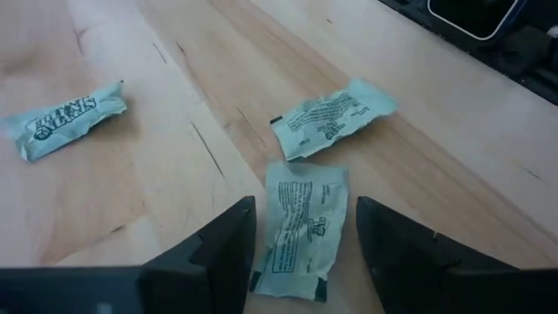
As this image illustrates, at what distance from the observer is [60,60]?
0.173 m

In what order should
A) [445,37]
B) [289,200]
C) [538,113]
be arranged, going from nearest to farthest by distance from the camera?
[289,200]
[538,113]
[445,37]

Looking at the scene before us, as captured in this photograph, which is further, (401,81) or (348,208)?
(401,81)

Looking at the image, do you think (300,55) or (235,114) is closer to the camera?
(235,114)

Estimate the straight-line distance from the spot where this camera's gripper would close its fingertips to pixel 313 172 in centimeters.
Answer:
1.7

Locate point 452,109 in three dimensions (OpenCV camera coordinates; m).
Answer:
(0.083, -0.024, 0.137)

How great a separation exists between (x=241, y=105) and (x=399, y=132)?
0.078 m

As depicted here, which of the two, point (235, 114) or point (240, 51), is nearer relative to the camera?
point (235, 114)

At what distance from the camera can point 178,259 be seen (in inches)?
2.38

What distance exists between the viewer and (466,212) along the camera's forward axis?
10.8 centimetres

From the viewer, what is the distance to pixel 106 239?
4.31 inches

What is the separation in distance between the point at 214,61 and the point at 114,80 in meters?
0.058

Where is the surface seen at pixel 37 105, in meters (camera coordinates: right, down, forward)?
(-0.134, -0.030, 0.153)

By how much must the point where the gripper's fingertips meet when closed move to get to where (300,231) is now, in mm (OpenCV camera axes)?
(-3, 6, -10)

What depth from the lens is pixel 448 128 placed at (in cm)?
13.1

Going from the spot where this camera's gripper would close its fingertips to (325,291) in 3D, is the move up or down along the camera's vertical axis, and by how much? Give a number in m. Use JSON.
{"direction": "down", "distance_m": 0.024}

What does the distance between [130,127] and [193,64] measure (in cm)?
5.3

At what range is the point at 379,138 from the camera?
0.130 metres

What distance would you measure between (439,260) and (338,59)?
0.420 ft

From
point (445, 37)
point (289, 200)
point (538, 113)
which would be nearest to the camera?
point (289, 200)

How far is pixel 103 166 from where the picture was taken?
0.129 meters

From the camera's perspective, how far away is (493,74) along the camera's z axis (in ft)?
0.490

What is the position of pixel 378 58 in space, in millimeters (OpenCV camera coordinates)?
(56, -58, 161)

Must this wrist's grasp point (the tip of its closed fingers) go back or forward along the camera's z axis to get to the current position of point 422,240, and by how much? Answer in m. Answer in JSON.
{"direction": "back", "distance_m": 0.040}

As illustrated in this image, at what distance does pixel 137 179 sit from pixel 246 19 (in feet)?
0.418

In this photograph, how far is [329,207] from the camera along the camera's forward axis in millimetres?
106

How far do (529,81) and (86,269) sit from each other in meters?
0.195
